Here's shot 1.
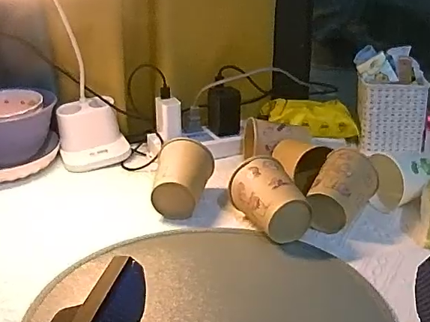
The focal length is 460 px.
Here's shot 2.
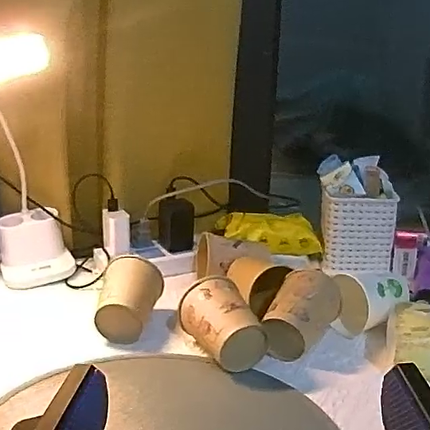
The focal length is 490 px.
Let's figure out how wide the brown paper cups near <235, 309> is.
63 millimeters.
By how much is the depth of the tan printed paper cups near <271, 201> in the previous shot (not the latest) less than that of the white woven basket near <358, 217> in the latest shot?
189 millimeters.
